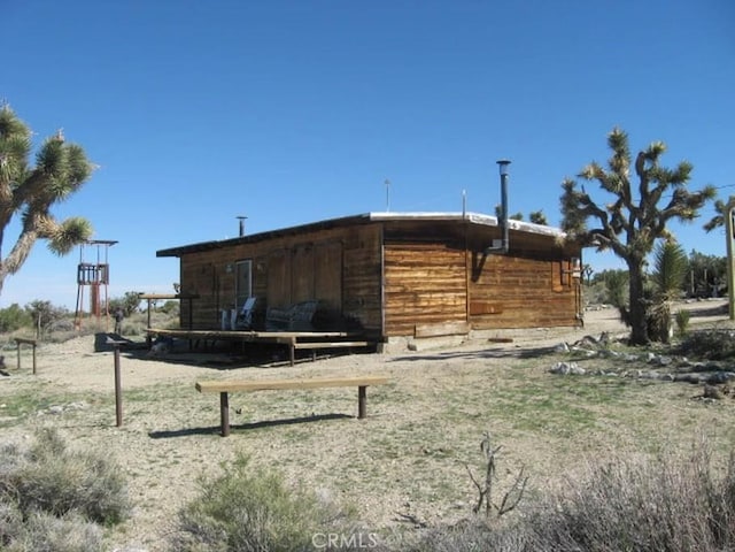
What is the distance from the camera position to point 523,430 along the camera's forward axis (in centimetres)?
698

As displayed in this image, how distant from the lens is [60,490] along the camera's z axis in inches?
181

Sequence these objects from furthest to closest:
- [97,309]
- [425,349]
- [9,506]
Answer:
[97,309] > [425,349] > [9,506]

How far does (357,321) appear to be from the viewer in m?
16.5

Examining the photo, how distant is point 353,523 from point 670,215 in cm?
1133

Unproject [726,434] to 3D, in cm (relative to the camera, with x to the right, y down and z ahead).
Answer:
(341, 150, 645)

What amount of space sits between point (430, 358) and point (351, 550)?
10105 millimetres

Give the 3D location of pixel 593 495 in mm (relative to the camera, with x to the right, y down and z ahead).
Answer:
(1143, 1108, 3439)

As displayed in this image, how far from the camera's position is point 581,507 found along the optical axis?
11.2 feet

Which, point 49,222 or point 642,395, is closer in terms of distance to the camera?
point 642,395

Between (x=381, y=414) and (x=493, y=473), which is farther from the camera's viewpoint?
(x=381, y=414)

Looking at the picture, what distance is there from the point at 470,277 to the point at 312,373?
250 inches

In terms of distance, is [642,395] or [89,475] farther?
[642,395]

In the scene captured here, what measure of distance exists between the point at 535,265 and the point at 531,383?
1028cm

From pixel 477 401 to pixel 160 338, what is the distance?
47.8 feet

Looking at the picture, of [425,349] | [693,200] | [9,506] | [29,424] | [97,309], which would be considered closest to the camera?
[9,506]

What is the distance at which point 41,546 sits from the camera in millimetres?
3883

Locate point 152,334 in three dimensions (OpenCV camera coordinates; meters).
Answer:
(-6.49, 1.75, 20.45)

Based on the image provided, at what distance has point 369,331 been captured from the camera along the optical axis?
16109mm

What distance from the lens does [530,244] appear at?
1936 cm

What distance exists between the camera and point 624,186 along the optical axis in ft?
44.9

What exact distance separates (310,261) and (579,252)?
8.63 m

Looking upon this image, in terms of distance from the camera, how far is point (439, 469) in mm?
5797
